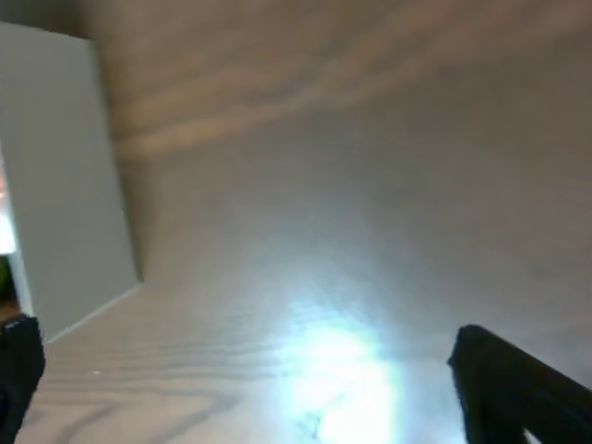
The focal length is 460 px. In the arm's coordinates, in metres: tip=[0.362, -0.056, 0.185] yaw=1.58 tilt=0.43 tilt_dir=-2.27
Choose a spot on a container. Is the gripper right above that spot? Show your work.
Container: at (59, 178)
Going straight down, the gripper lands at: (351, 199)
Error right in the picture ~ -0.172 m
Error up in the picture ~ 0.013 m
Picture right, in the arm's axes = (cos(yaw), sin(yaw)) = (cos(1.58), sin(1.58)) = (-0.009, 1.000)
Picture up, in the arm's axes = (-sin(yaw), cos(yaw)) = (-1.000, -0.009)
Move = error right * picture right + error up * picture up = -0.172 * (-0.009, 1.000) + 0.013 * (-1.000, -0.009) = (-0.011, -0.172) m
Target = tip + move = (0.362, -0.056) + (-0.011, -0.172) = (0.351, -0.228) m
Length of the move = sqrt((-0.011)**2 + (-0.172)**2) = 0.172 m
Lined up (within 0.02 m)? 0.172 >= 0.02, so no
